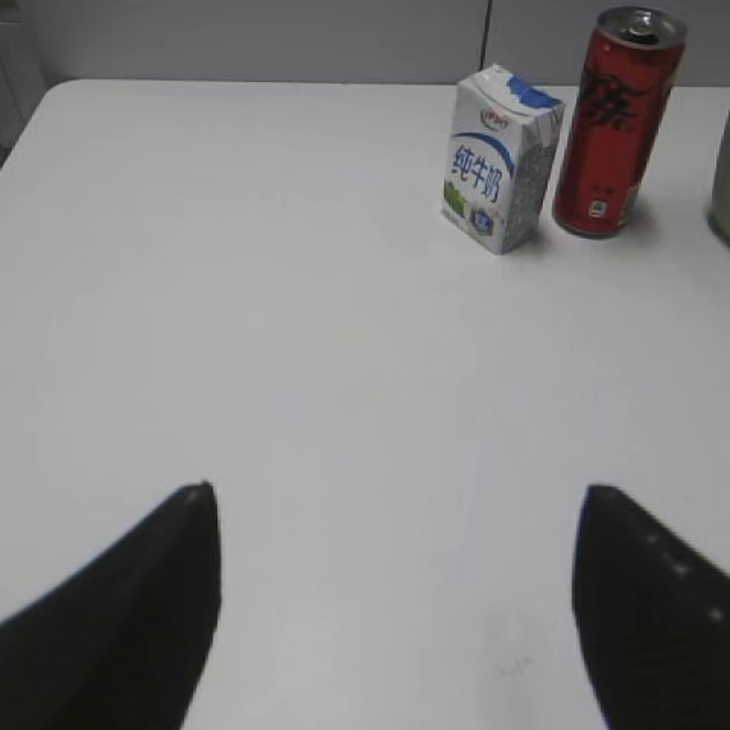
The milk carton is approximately 7 centimetres in width.
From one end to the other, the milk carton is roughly 11 centimetres.
